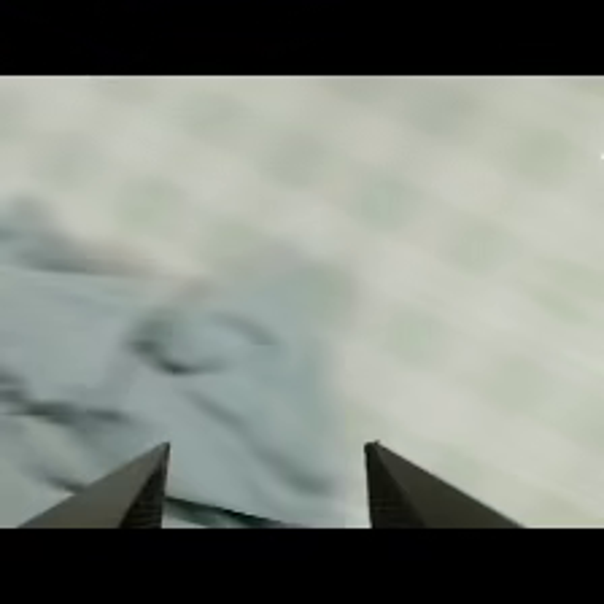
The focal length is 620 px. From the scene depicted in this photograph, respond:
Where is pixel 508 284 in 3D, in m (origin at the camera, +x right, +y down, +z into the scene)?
(0.175, -0.037, 0.441)

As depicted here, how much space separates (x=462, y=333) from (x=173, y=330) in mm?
209

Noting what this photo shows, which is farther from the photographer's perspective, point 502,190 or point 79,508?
point 502,190

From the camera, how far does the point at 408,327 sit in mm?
444

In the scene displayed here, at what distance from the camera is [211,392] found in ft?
1.471

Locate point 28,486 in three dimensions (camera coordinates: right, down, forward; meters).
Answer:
(-0.169, 0.109, 0.449)

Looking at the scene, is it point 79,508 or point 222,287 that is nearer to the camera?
point 79,508

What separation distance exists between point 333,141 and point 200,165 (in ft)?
0.337

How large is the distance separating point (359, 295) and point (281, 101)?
16.5 centimetres

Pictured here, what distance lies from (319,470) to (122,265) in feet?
0.699

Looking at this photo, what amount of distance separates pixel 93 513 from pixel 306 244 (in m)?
0.346

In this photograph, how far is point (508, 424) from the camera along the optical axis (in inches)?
16.83

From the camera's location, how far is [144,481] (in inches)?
6.39

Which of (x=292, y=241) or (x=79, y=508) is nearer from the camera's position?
(x=79, y=508)

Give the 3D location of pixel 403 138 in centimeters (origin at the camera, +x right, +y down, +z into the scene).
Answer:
(10.6, -14.8, 46.4)

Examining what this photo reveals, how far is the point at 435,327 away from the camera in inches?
17.39

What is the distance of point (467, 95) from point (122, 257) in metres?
0.288

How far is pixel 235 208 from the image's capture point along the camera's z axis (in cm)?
47.0

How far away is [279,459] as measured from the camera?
0.436m

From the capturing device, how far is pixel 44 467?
1.478 ft

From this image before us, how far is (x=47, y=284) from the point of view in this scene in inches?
18.82
